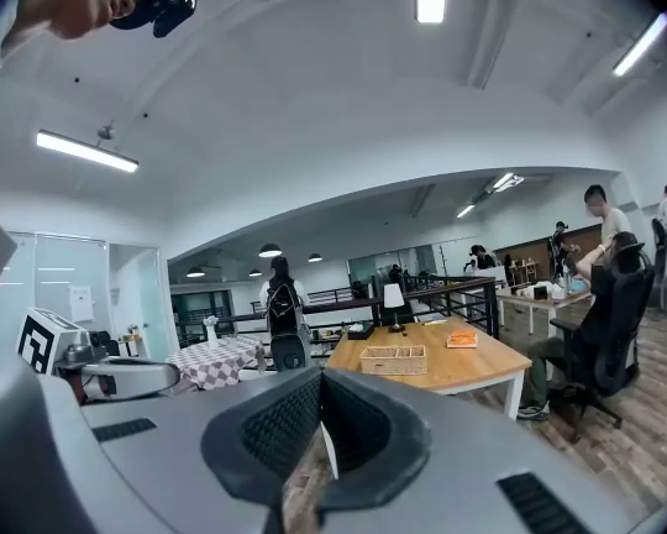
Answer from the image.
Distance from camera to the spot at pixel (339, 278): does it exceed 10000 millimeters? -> no
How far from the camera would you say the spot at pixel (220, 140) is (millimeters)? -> about 2412 millimeters
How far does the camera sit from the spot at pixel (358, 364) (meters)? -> about 0.965 meters
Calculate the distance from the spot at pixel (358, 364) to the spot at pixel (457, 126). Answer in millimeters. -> about 2773 millimeters
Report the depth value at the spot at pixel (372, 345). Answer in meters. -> about 1.222 meters
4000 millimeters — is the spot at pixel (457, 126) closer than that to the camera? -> yes
